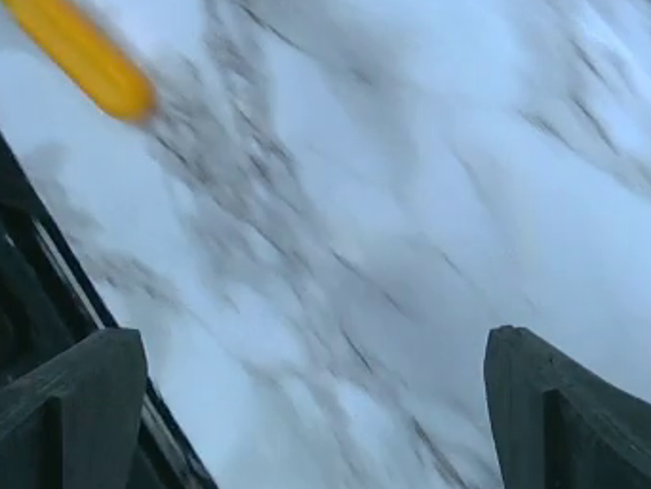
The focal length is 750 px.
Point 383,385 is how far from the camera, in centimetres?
That's 22.0 cm.
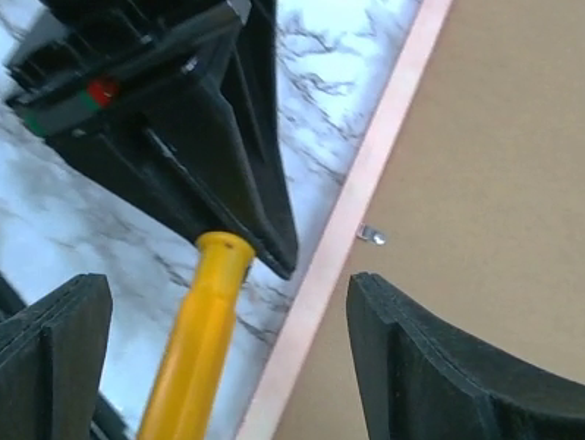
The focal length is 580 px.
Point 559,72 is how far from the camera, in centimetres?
That's 34.8 cm.
